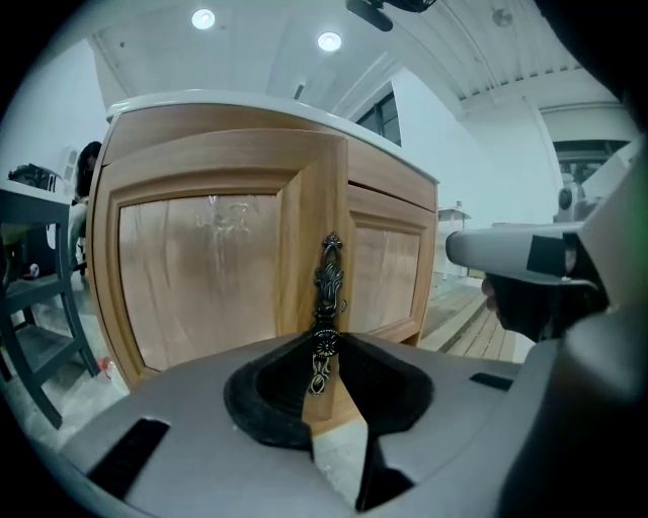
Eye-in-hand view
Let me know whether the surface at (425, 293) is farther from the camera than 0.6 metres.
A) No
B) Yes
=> A) No
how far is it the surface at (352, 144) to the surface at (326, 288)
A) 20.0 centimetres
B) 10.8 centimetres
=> A) 20.0 centimetres
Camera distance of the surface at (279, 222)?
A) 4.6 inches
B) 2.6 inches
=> A) 4.6 inches
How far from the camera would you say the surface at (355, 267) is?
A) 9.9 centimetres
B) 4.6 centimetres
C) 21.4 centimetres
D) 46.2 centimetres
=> C) 21.4 centimetres
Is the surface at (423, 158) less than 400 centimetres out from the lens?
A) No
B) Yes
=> B) Yes
